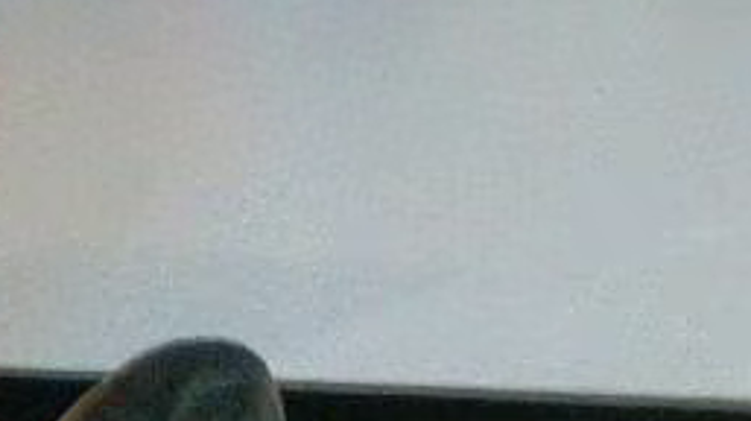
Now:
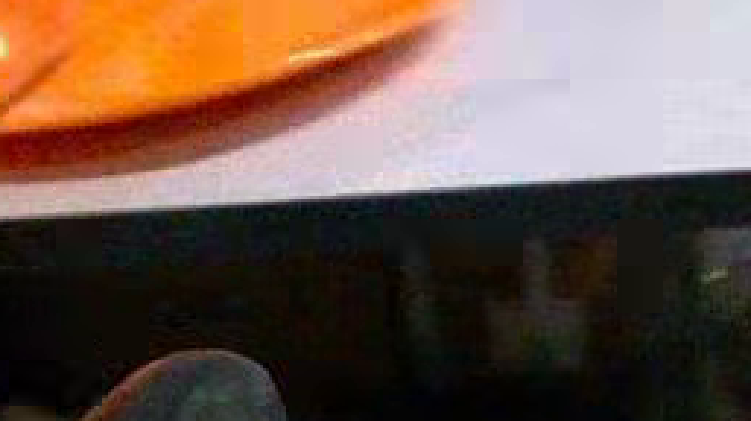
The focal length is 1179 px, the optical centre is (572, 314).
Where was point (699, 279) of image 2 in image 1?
hidden
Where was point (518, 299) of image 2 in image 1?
hidden
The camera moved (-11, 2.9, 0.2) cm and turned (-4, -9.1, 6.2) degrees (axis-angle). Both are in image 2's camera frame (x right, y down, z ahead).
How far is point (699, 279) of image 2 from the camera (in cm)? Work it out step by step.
Match in image 1: hidden, so can't triangulate
Depth by eye: about 103.1 cm
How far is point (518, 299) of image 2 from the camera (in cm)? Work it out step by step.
Match in image 1: hidden, so can't triangulate
Depth by eye: about 117.0 cm
